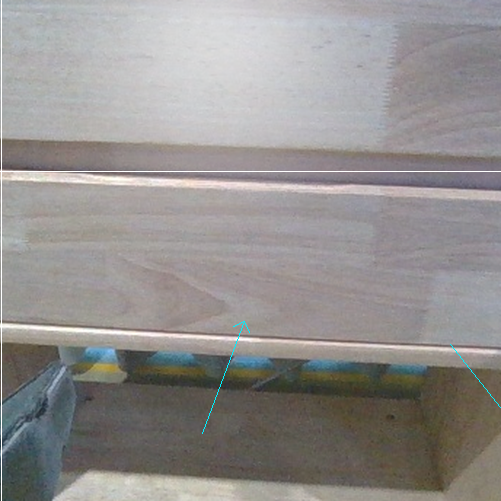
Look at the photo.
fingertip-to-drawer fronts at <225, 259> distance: 323mm.
